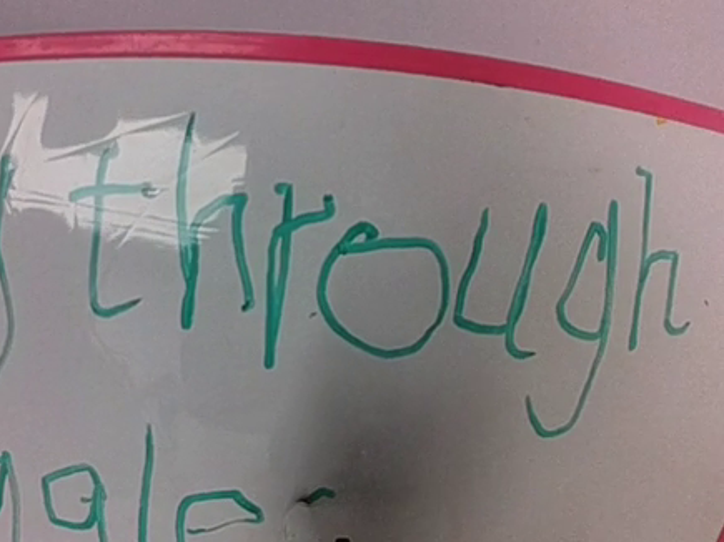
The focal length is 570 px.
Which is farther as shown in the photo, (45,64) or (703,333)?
(703,333)

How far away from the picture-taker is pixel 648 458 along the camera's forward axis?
14.8 centimetres

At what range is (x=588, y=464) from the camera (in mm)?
145

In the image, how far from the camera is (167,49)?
11.2cm

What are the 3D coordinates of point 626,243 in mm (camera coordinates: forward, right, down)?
(133, 66, -7)

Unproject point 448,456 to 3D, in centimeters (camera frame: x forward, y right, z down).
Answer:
(13.9, 2.2, 4.6)

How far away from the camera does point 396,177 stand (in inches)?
4.85

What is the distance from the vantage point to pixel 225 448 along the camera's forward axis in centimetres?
13.1

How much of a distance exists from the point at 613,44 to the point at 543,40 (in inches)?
0.77

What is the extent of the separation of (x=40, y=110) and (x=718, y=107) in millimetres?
169

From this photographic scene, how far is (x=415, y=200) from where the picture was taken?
12.5 cm

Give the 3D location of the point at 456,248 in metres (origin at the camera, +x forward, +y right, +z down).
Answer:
(0.128, 0.021, -0.005)

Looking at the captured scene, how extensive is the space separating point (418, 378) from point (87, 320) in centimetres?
7.9

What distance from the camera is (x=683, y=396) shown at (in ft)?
0.476

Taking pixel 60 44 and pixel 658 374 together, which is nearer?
pixel 60 44

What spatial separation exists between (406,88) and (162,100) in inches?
2.06

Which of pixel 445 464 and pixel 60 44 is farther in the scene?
pixel 445 464

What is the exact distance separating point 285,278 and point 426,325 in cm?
3.4

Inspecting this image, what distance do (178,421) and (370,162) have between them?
7.5 cm

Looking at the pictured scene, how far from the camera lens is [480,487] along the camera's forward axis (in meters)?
0.142

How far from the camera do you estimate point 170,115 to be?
0.375 ft
